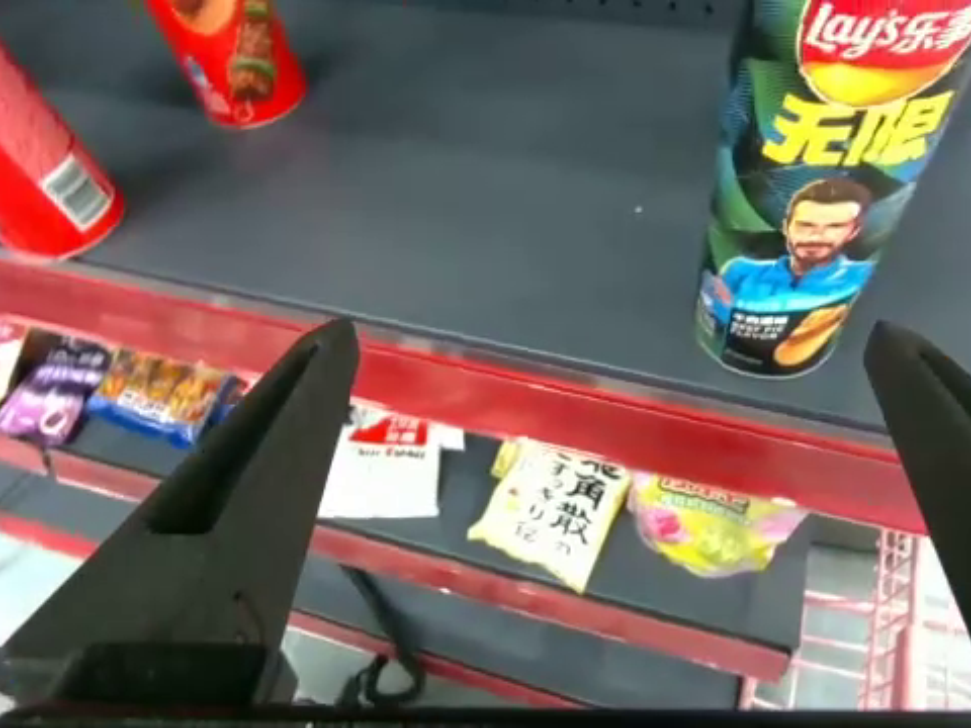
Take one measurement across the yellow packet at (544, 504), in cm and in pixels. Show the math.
Physical span ≈ 12.3 cm
Edges: (498, 484), (607, 533)
Span in the image = √((607 − 498)² + (533 − 484)²) = 120 px
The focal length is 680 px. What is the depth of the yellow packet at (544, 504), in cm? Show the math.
Distance = focal length × physical span ÷ span in the image = 680 × 12.3 ÷ 120 = 69.7 cm
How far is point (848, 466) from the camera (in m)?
0.286
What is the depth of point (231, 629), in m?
0.080
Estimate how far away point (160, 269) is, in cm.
36.8
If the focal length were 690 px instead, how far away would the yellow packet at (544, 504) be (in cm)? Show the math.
Distance = focal length × physical span ÷ span in the image = 690 × 12.3 ÷ 120 = 70.7 cm
